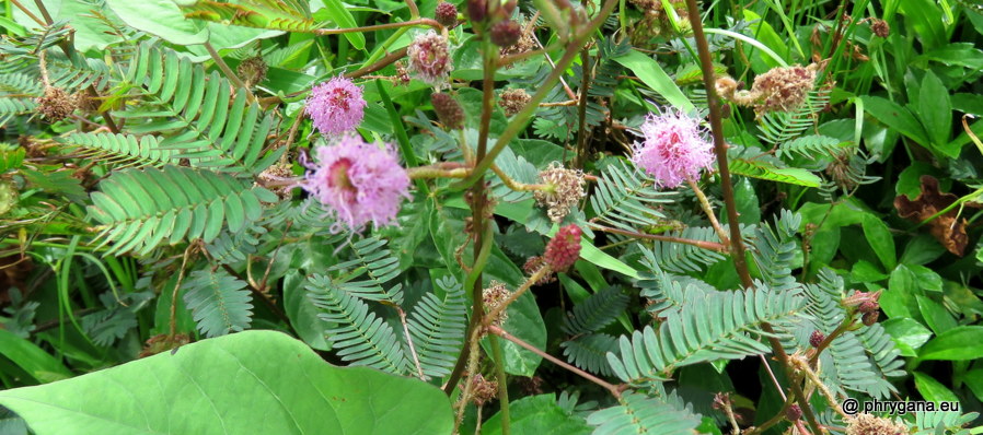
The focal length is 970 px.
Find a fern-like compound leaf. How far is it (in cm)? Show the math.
Location: (704, 333)
Edges: (612, 366), (800, 296)
Size in the image = √((800 - 612)² + (366 - 296)²) = 201 px
Actual size ≈ 4.5 cm
Depth = focal length × actual size / size in the image = 970 × 4.5 / 201 = 21.7 cm
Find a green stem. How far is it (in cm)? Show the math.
Location: (380, 27)
Edges: (314, 33), (442, 25)
Size in the image = √((442 - 314)² + (33 - 25)²) = 128 px
Actual size ≈ 3.3 cm
Depth = focal length × actual size / size in the image = 970 × 3.3 / 128 = 25.0 cm
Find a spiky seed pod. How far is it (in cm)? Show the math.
Location: (783, 87)
Edges: (756, 100), (814, 74)
Size in the image = √((814 - 756)² + (100 - 74)²) = 64 px
Actual size ≈ 1.5 cm
Depth = focal length × actual size / size in the image = 970 × 1.5 / 64 = 22.7 cm
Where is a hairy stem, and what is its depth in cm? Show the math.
Location: (556, 361)
Edges: (488, 327), (620, 392)
Size in the image = √((620 - 488)² + (392 - 327)²) = 147 px
Actual size ≈ 3.2 cm
Depth = focal length × actual size / size in the image = 970 × 3.2 / 147 = 21.1 cm
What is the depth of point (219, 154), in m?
0.226
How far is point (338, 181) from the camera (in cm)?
17.2
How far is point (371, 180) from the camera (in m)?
0.171
